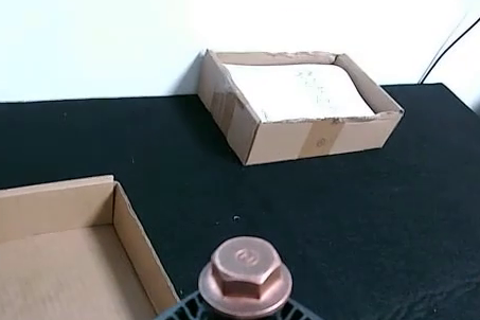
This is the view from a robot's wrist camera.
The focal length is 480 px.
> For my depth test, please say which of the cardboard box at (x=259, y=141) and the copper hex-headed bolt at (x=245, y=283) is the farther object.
cardboard box
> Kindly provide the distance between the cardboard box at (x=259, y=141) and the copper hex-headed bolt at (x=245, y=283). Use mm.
306
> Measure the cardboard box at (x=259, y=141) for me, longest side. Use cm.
19.7
